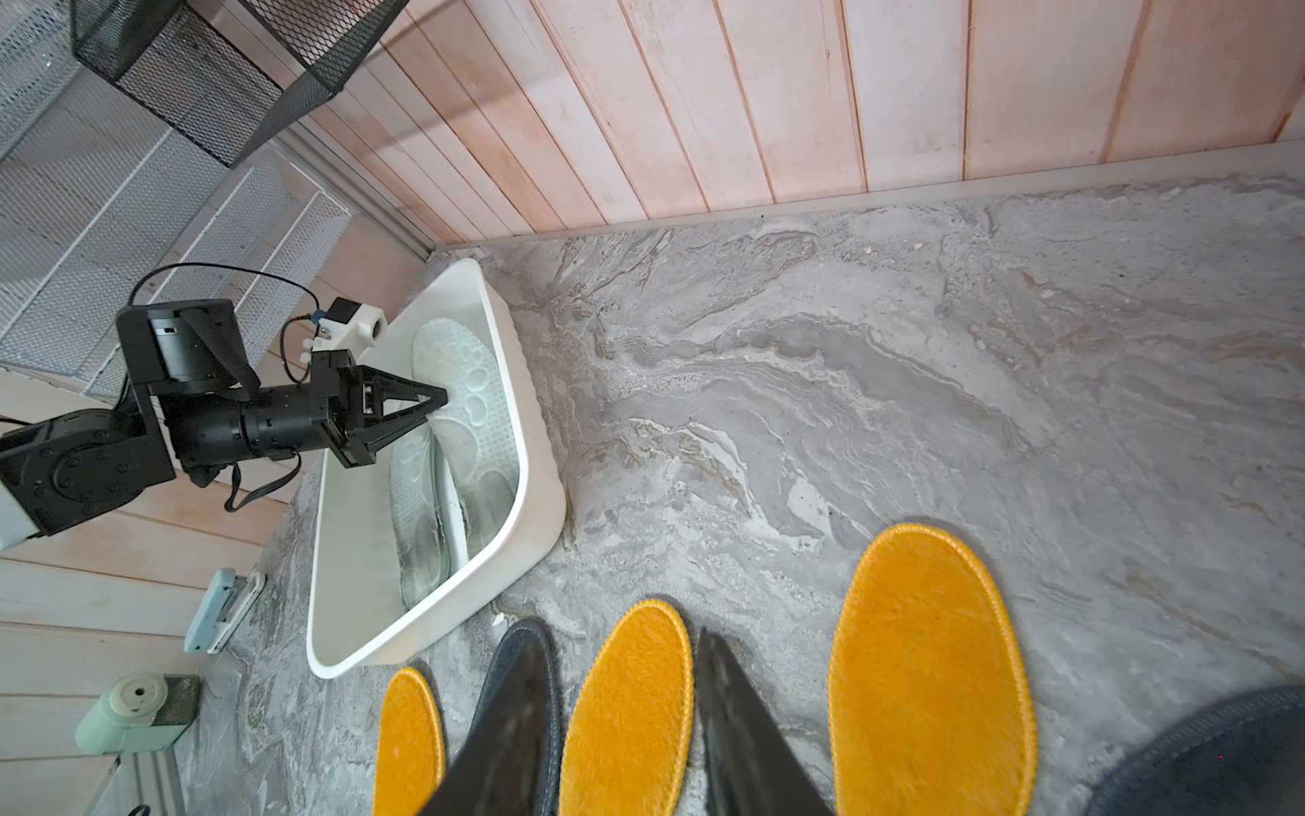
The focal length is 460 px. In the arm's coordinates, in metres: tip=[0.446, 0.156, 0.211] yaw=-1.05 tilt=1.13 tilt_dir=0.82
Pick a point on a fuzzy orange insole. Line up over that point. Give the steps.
Fuzzy orange insole: pixel (931, 704)
Spot straight below the gripper: (825, 699)
Gap right in the image: about 0.046 m
Gap up in the image: about -0.002 m
Image right, in the arm's axes = (cos(yaw), sin(yaw)) = (cos(-1.05), sin(-1.05)) = (0.498, -0.867)
Image up, in the arm's axes = (-sin(yaw), cos(yaw)) = (0.867, 0.498)
Move = gap right * image right + gap up * image up = 0.046 * (0.498, -0.867) + (-0.002) * (0.867, 0.498) = (0.021, -0.041) m
Goal = tip + move = (0.446, 0.156) + (0.021, -0.041) = (0.467, 0.115) m
Distance to move = sqrt(0.021^2 + (-0.041)^2) = 0.046 m
Lined up before the move (within 0.02 m)? 0.046 >= 0.02, so no
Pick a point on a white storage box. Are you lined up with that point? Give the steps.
White storage box: pixel (378, 641)
Spot straight below the gripper: (825, 699)
Gap right in the image: about -0.289 m
Gap up in the image: about 0.033 m
Image right, in the arm's axes = (cos(yaw), sin(yaw)) = (cos(-1.05), sin(-1.05)) = (0.498, -0.867)
Image up, in the arm's axes = (-sin(yaw), cos(yaw)) = (0.867, 0.498)
Move = gap right * image right + gap up * image up = -0.289 * (0.498, -0.867) + 0.033 * (0.867, 0.498) = (-0.115, 0.267) m
Goal = tip + move = (0.446, 0.156) + (-0.115, 0.267) = (0.331, 0.423) m
Distance to move = sqrt((-0.115)^2 + 0.267^2) = 0.291 m
Lined up (within 0.02 m)? 0.291 >= 0.02, so no
